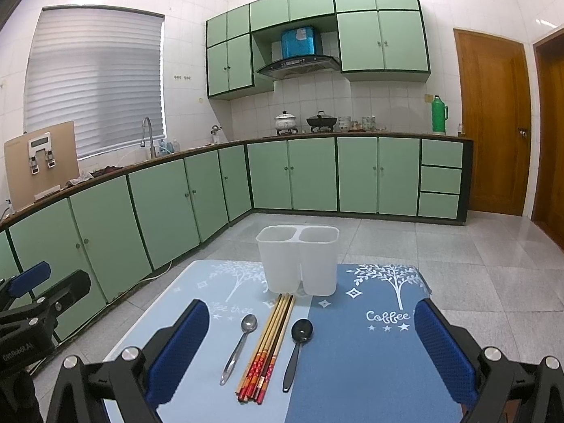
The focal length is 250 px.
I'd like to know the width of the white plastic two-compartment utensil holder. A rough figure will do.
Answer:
~14 centimetres
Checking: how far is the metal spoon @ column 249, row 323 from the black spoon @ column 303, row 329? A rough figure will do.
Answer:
~10 centimetres
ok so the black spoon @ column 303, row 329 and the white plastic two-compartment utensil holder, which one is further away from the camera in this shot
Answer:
The white plastic two-compartment utensil holder
